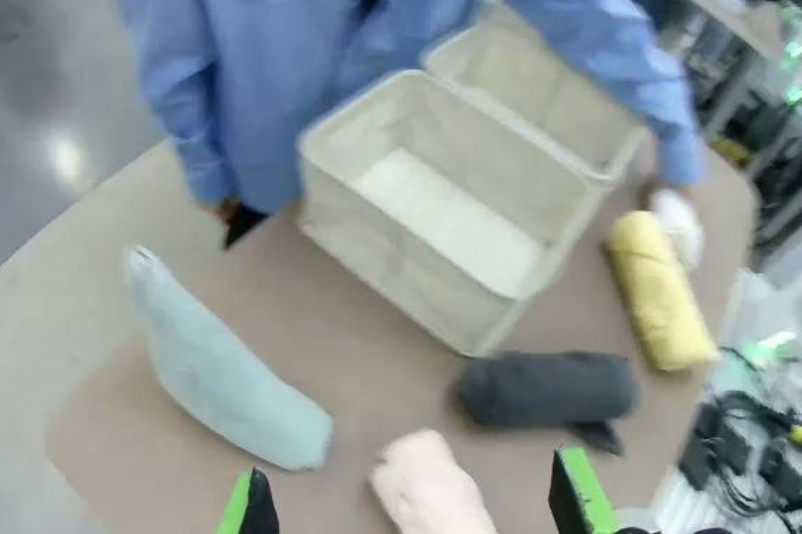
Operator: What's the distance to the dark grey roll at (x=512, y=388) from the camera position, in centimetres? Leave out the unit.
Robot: 49.6
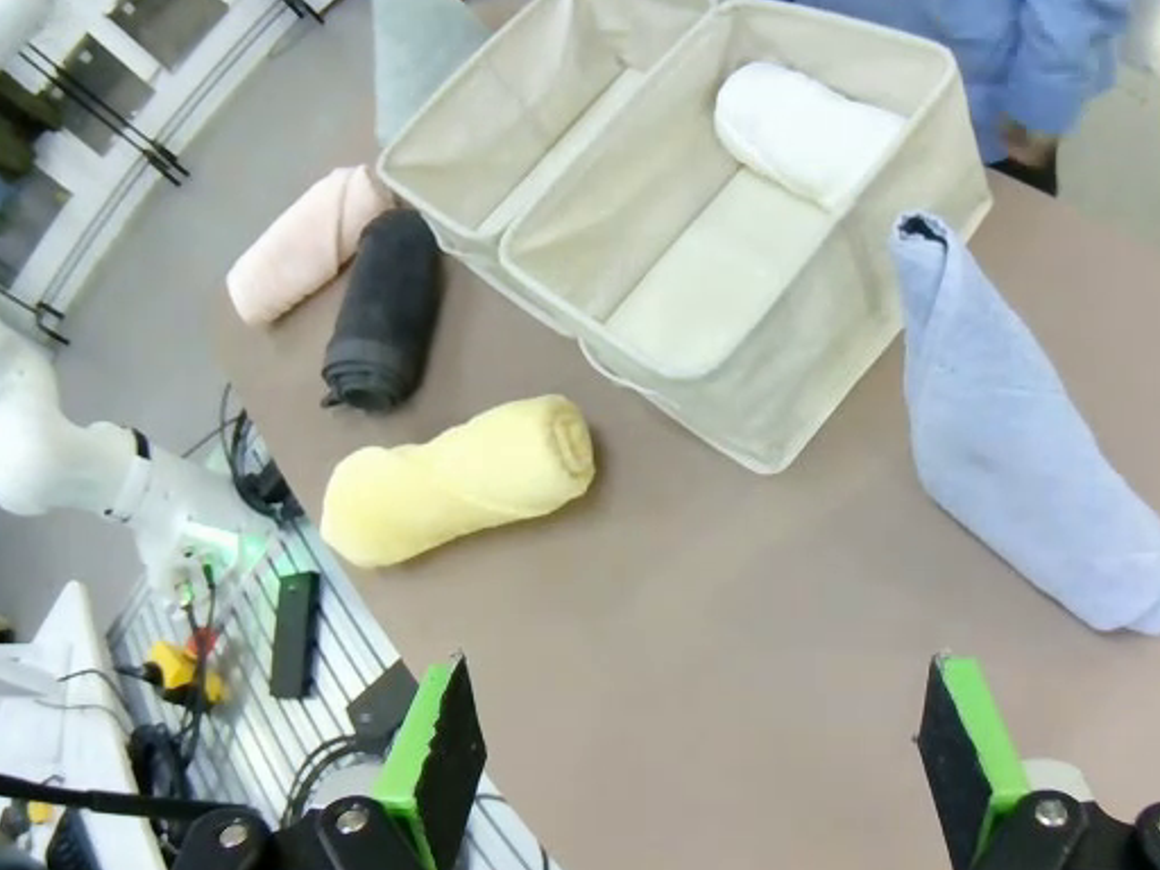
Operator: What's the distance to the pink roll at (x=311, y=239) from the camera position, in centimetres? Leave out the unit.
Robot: 81.8
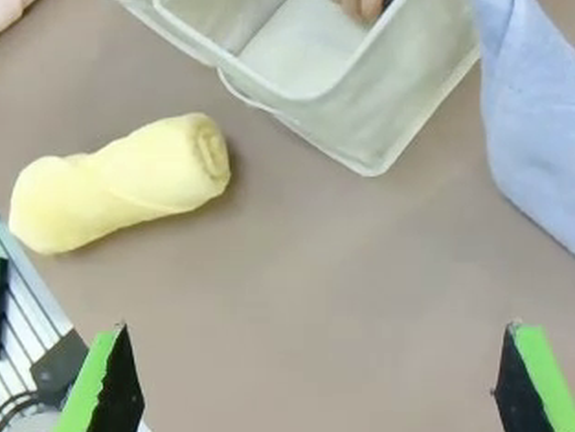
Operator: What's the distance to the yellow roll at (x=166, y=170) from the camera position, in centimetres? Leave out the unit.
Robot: 56.5
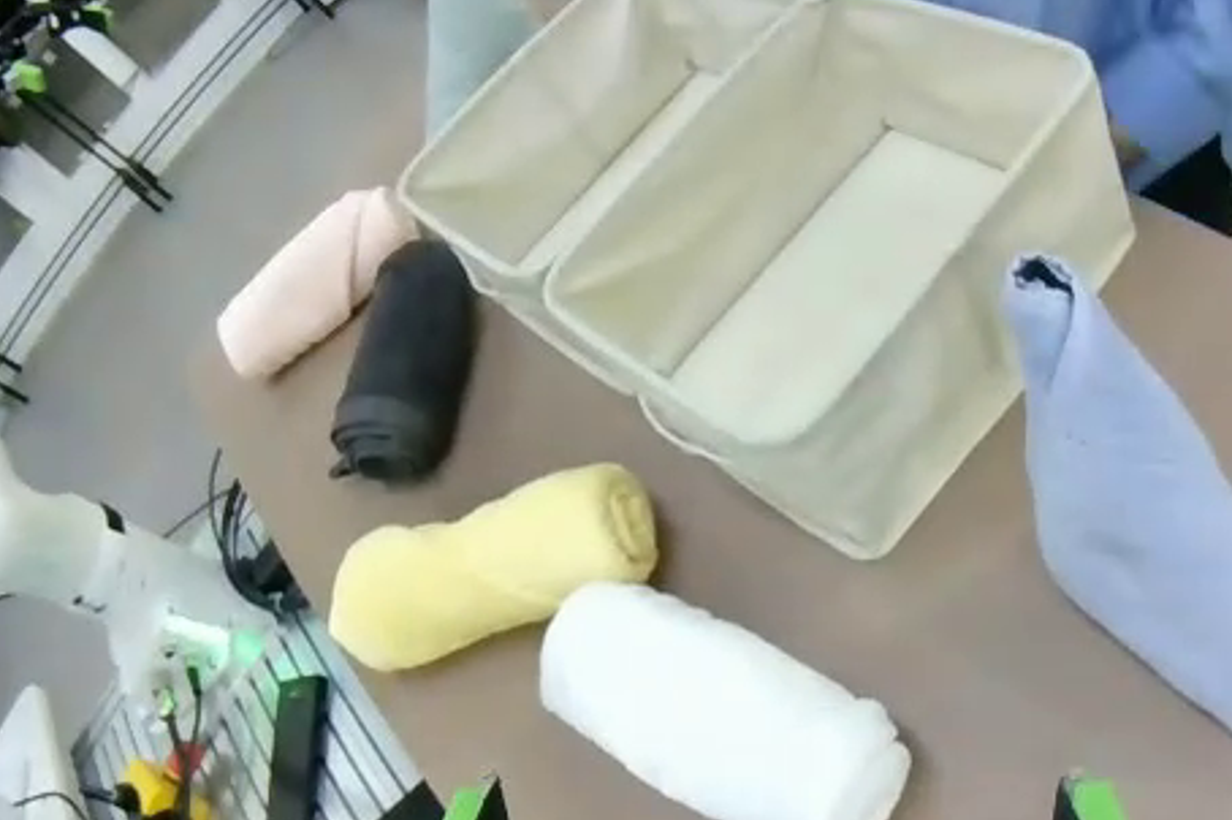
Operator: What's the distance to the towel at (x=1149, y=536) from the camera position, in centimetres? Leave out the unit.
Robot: 39.9
